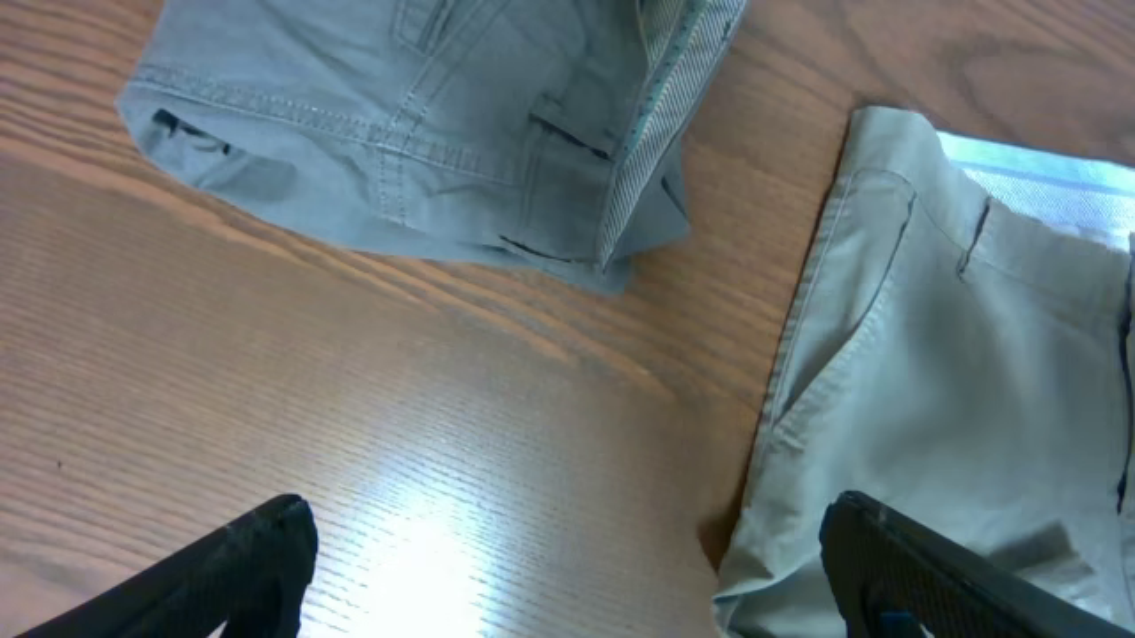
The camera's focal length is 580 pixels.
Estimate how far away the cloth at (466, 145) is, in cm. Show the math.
True span ≈ 25.4 cm
Edge pixels: (139, 145), (678, 145)
Span in the image = 678 − 139 = 539 px
Distance from the camera = focal length × true span ÷ span in the image = 580 × 25.4 ÷ 539 = 27.3 cm
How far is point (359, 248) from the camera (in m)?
0.296
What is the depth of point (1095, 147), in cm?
35.4
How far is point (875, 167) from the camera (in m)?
0.340
